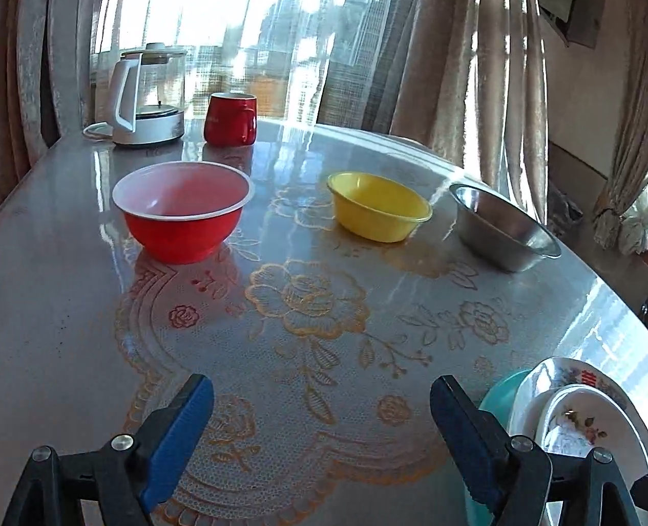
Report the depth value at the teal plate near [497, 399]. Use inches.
roughly 6.4 inches

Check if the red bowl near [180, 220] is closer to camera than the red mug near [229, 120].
yes

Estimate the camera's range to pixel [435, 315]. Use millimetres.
roughly 243 millimetres

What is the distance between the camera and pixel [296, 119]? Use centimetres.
roughly 99.8 centimetres

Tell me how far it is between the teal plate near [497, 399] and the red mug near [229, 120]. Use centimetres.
roughly 48.6 centimetres

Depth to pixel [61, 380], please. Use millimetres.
roughly 122 millimetres

